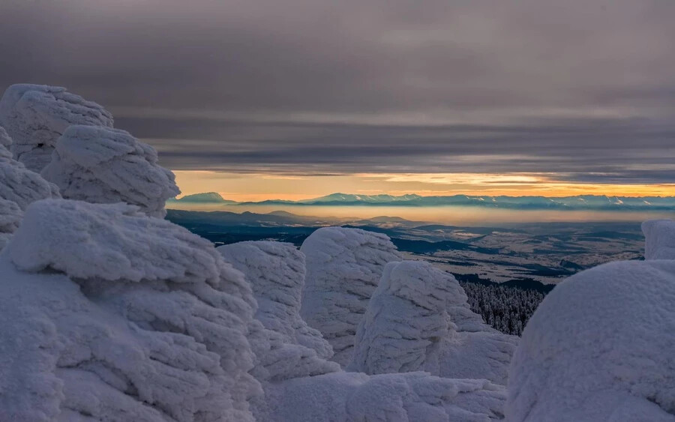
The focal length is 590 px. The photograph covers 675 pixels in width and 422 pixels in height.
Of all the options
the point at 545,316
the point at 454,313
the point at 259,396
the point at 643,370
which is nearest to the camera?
the point at 643,370

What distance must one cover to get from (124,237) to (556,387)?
677cm

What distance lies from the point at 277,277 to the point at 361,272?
1568 cm

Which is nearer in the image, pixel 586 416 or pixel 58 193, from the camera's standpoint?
pixel 586 416

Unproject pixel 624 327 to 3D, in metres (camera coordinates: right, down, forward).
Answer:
(3.01, 1.23, 6.25)

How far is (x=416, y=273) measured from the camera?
30.8 metres

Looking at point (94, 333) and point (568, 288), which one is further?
point (94, 333)

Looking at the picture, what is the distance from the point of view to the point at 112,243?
949 cm

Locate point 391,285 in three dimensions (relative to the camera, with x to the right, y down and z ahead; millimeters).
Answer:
(2816, 3845, 30797)

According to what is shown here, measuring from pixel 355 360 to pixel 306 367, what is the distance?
1573 cm

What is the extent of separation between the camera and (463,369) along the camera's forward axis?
3106 centimetres

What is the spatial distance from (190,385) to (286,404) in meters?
5.44

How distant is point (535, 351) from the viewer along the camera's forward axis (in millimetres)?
7086

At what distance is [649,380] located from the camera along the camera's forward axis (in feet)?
19.6

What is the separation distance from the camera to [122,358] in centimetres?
867

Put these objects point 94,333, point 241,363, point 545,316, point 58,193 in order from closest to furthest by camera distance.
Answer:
point 545,316 < point 94,333 < point 241,363 < point 58,193

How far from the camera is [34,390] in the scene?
7.75 m

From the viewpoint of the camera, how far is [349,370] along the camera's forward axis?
30.6 metres

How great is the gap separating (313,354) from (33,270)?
826cm

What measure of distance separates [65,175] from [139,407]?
47.1 feet

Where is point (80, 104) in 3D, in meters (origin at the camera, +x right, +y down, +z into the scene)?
(-12.18, -5.05, 28.19)

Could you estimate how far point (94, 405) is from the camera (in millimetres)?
8305

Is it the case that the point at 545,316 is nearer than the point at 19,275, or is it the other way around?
the point at 545,316
